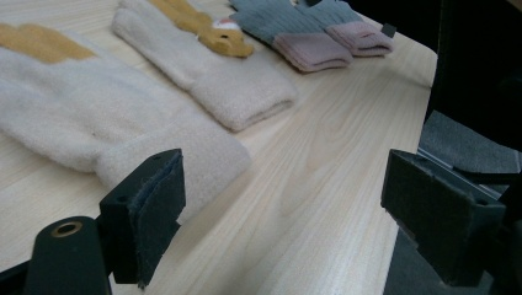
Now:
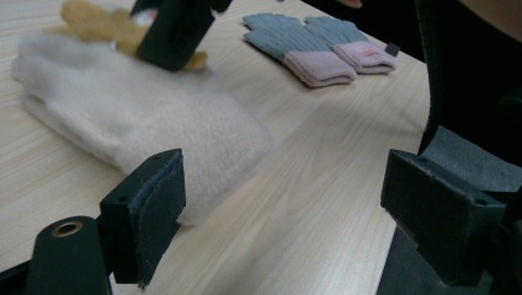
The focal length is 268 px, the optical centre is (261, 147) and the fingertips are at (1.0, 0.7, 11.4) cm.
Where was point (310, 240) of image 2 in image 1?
[307, 244]
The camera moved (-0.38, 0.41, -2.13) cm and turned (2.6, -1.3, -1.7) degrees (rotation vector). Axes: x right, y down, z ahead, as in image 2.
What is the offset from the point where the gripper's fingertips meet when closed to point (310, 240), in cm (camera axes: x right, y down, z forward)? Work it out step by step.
In image 1: (307, 244)
Lens distortion: small
Corrected for the turn = (307, 244) rotated by (-2.6, 1.3, 1.7) degrees = (311, 260)
Parallax in y = 260 - 240 = 20 px
Pixels from centre = 260 - 147 = 113 px
Depth = (focal length * move down - pixels from centre * move ahead) / parallax = (268 * 0.41 - 113 * (-2.13)) / 20 = (109.88 - (-240.69)) / 20 = 350.57 / 20 = 17.5 cm
Right of the camera = (x - centre x) * depth / focal length = (310 - 261) * 17.5 / 268 = 3.2 cm
Down from the camera = (y - centre y) * depth / focal length = (240 - 147) * 17.5 / 268 = 6.1 cm
Offset = (right, down, depth) - fingertips = (3.2, 6.1, 17.5) - (1.0, 0.7, 11.4) = (2.2, 5.4, 6.1) cm
Between the fingers? no
